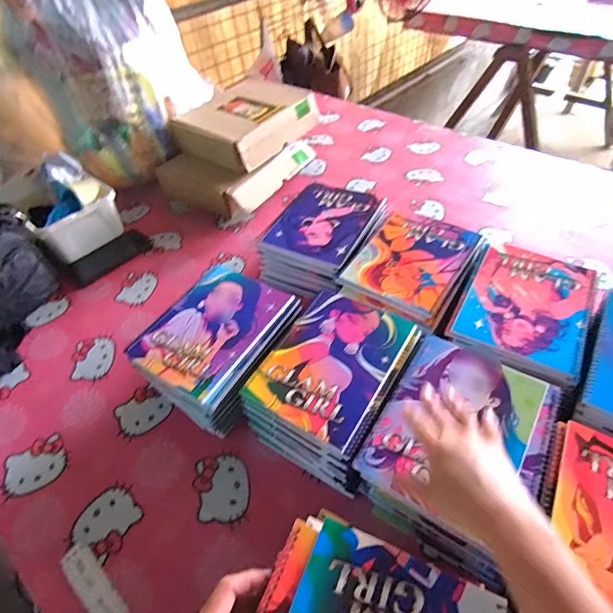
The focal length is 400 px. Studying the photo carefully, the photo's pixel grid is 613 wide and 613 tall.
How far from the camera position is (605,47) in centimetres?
146.1

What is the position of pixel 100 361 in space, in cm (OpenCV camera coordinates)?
(-33.6, 9.0, 65.5)

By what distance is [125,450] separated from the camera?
555 mm

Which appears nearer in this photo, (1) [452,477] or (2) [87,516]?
(1) [452,477]

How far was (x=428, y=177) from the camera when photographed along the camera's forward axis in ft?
3.026

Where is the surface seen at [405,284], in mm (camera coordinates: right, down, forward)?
(145, -32, 586)

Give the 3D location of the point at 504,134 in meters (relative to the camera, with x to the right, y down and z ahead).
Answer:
(1.025, -0.889, 2.082)

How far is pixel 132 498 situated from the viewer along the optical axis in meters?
0.514

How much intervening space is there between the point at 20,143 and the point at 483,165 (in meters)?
1.011

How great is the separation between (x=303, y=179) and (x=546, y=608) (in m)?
0.846

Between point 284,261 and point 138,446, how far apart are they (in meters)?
0.357

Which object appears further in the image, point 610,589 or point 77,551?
point 77,551

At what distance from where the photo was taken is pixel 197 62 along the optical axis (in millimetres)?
1310

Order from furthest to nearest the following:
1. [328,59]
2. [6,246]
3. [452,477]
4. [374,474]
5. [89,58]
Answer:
1. [328,59]
2. [89,58]
3. [6,246]
4. [374,474]
5. [452,477]

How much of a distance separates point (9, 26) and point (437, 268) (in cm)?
94.3

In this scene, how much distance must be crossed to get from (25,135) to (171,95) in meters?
0.330

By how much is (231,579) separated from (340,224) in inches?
20.68

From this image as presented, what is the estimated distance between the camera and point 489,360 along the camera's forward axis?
0.475 m

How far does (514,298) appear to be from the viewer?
551mm

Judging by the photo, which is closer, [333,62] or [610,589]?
[610,589]

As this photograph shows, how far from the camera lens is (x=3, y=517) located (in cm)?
51.3

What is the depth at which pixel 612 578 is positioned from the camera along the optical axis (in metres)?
0.348

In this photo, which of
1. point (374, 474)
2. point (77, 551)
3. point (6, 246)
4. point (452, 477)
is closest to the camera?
point (452, 477)
